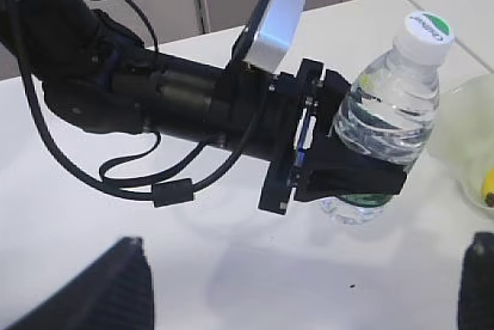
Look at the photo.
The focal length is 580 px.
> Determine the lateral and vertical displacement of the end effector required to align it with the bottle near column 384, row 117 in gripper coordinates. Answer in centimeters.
Right 5.4 centimeters, down 7.1 centimeters.
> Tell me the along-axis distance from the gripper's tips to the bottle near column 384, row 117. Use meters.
About 0.231 meters.
